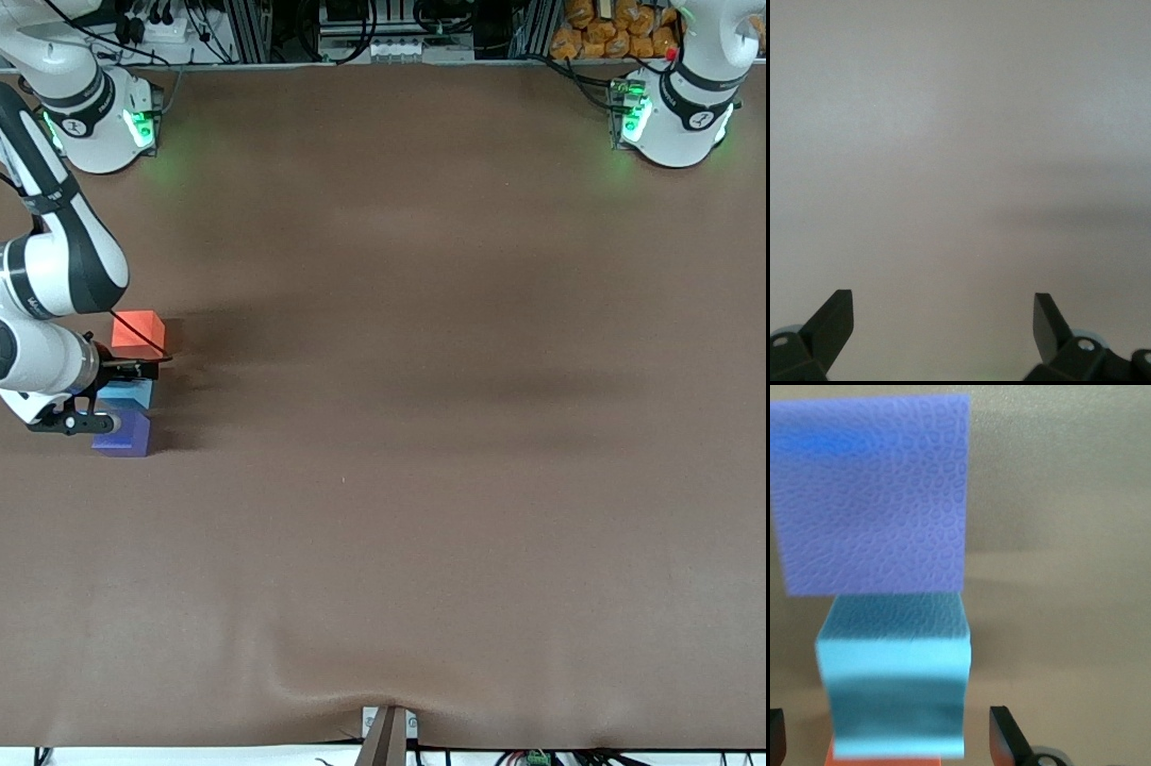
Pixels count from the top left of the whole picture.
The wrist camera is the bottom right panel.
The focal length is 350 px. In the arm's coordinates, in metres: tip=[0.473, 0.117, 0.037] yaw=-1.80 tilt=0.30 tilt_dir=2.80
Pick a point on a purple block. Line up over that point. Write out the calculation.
Purple block: at (864, 496)
Spot straight below the gripper: (887, 714)
Gap right in the image: about -0.002 m
Gap up in the image: about 0.102 m
Image right, in the arm's axes = (cos(yaw), sin(yaw)) = (cos(-1.80), sin(-1.80)) = (-0.227, -0.974)
Image up, in the arm's axes = (-sin(yaw), cos(yaw)) = (0.974, -0.227)
Move = gap right * image right + gap up * image up = -0.002 * (-0.227, -0.974) + 0.102 * (0.974, -0.227) = (0.100, -0.021) m
Goal = tip + move = (0.473, 0.117) + (0.100, -0.021) = (0.573, 0.096) m
Length of the move = sqrt(0.100^2 + (-0.021)^2) = 0.102 m
Lined up already (within 0.02 m)? 0.102 >= 0.02, so no
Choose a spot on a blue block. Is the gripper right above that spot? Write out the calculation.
Blue block: at (895, 677)
Spot straight below the gripper: (887, 714)
Gap right in the image: about 0.005 m
Gap up in the image: about 0.034 m
Image right, in the arm's axes = (cos(yaw), sin(yaw)) = (cos(-1.80), sin(-1.80)) = (-0.227, -0.974)
Image up, in the arm's axes = (-sin(yaw), cos(yaw)) = (0.974, -0.227)
Move = gap right * image right + gap up * image up = 0.005 * (-0.227, -0.974) + 0.034 * (0.974, -0.227) = (0.032, -0.013) m
Goal = tip + move = (0.473, 0.117) + (0.032, -0.013) = (0.505, 0.104) m
Length of the move = sqrt(0.032^2 + (-0.013)^2) = 0.035 m
Lined up (within 0.02 m)? 0.035 >= 0.02, so no
